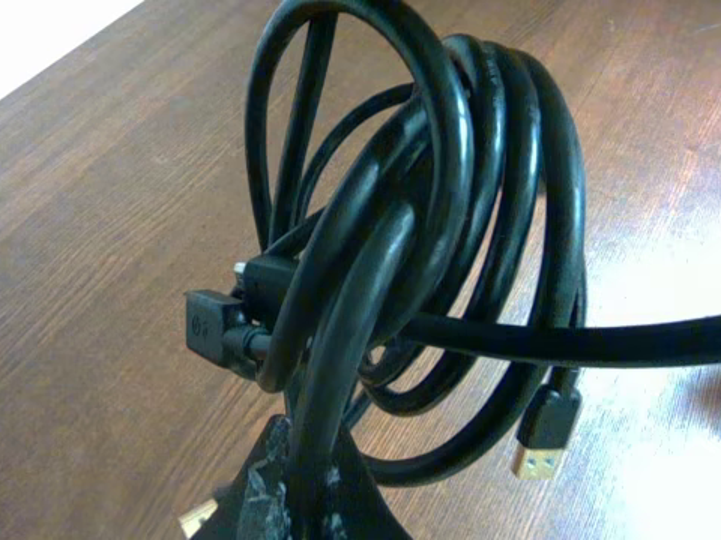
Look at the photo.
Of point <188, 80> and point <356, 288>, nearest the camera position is point <356, 288>.
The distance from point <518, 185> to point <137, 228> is 38 centimetres.
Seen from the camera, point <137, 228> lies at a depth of 39 centimetres.
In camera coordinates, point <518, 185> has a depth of 8 centimetres.
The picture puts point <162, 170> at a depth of 43 centimetres.
